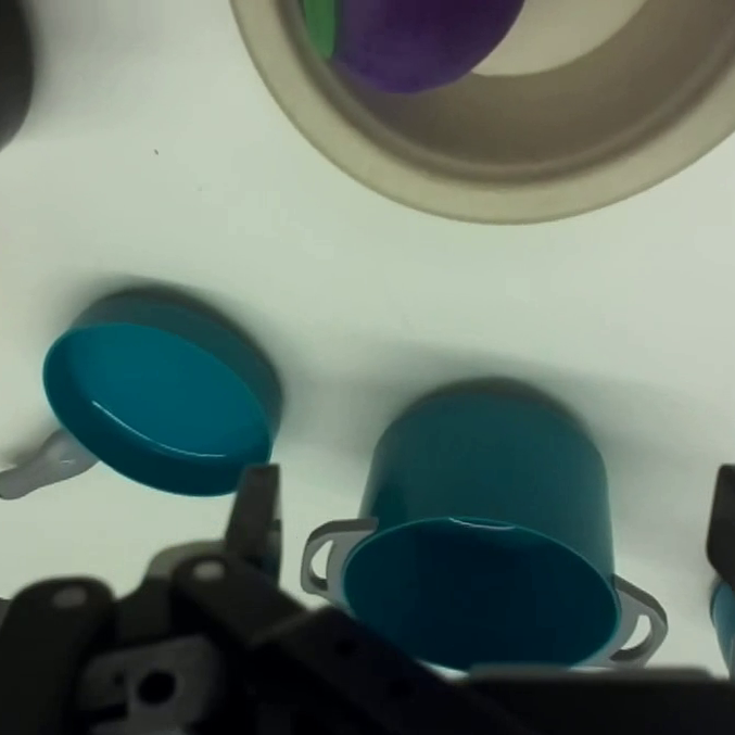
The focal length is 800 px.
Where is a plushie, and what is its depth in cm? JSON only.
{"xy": [423, 43], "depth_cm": 19.7}
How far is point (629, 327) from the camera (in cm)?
31.9
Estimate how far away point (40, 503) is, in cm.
50.8
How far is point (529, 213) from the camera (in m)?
0.252
